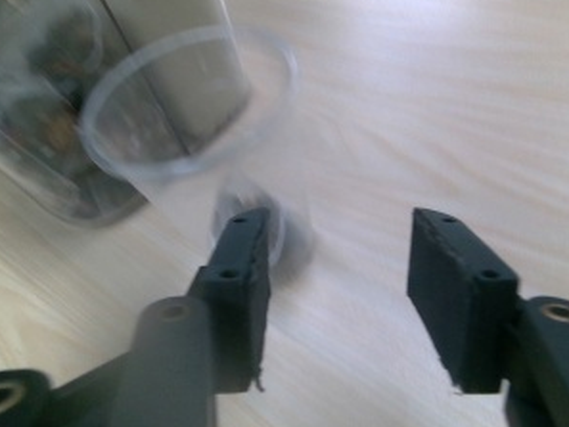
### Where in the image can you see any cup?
(196, 131)

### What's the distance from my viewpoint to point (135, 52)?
198mm

